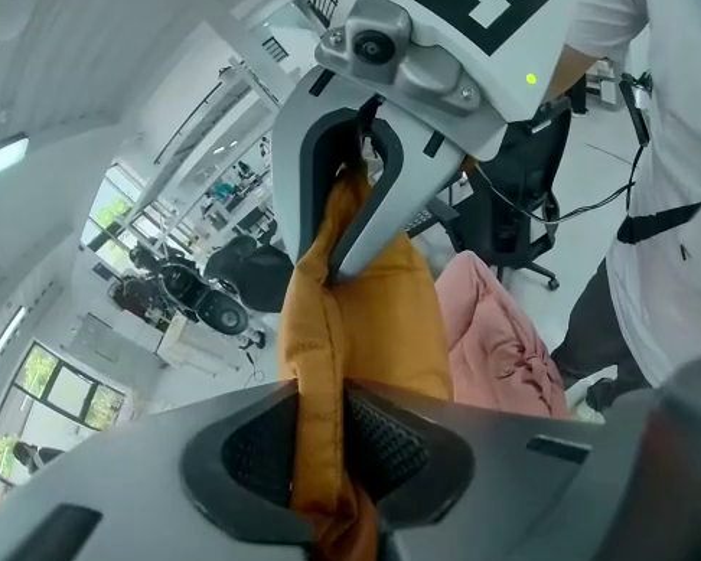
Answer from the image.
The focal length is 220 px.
**I'd like to know which is nearer the camera: the seat seen at column 505, row 351 or pixel column 377, row 248.**
pixel column 377, row 248

**I'd like to know which is nearer the camera: pixel column 281, row 85 or pixel column 192, row 90.**
pixel column 281, row 85

**I'd like to know which is nearer the camera: pixel column 217, row 222 or pixel column 449, row 144.**
pixel column 449, row 144

**What's the depth of pixel column 146, row 94 in this frame in feet? A rough figure will do. Number only.**
4

**How far back from the lens is pixel column 245, row 345 in feet? A rough figure will do. Number only.**
7

**distance from pixel column 146, row 94 to the seat seen at column 505, row 351 in feet? A rough figure will do. Number only.**
11

